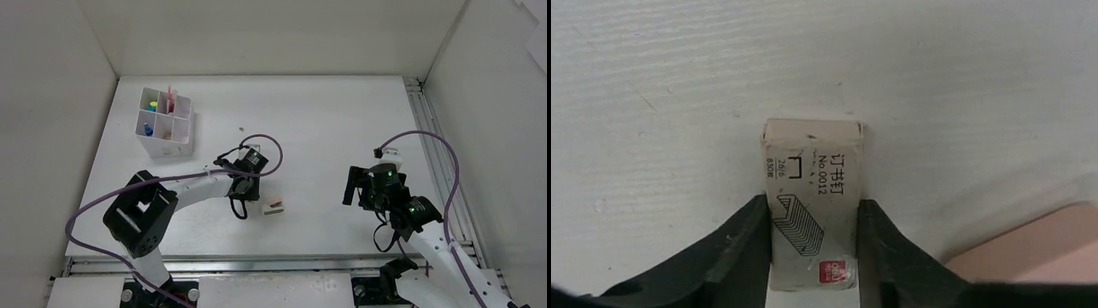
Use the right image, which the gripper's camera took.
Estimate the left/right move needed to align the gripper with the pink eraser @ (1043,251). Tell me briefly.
Around 7.4 cm right.
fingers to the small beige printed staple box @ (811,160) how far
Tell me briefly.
Around 2.7 cm to the small beige printed staple box @ (811,160).
